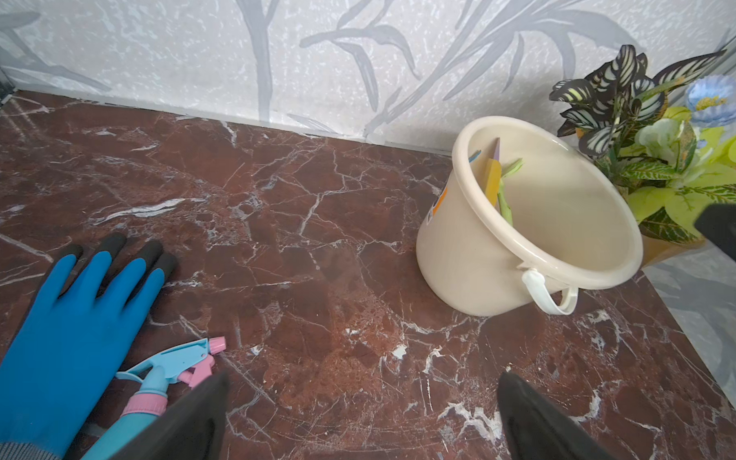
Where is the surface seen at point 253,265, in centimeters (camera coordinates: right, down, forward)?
(-15.0, 4.3, 35.3)

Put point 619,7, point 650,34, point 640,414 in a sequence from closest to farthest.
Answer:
point 640,414
point 619,7
point 650,34

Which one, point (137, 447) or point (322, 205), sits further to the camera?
point (322, 205)

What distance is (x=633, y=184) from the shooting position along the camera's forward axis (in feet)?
1.102

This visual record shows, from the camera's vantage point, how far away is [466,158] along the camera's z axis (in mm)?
285

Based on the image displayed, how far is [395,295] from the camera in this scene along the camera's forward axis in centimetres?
38.8

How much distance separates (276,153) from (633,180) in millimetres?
492

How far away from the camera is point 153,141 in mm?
410

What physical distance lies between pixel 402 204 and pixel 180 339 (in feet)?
1.182

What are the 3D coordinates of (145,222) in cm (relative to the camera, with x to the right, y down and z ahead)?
(-28.4, -0.9, 34.2)

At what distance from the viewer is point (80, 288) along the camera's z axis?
0.260 meters

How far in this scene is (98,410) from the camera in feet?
0.792

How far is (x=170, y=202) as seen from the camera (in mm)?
366

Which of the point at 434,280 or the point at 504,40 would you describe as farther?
the point at 504,40

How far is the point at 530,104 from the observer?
580 mm

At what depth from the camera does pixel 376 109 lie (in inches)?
21.25

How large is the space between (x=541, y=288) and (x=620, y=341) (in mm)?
365

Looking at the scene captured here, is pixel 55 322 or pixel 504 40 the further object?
pixel 504 40

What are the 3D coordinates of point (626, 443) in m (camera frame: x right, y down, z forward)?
(0.342, 0.265, 0.370)

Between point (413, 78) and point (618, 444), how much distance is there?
59.3 centimetres

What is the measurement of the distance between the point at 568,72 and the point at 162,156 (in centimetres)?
72.3

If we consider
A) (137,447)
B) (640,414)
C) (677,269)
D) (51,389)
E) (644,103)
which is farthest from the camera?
(677,269)

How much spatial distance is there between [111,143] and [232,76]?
0.663 feet
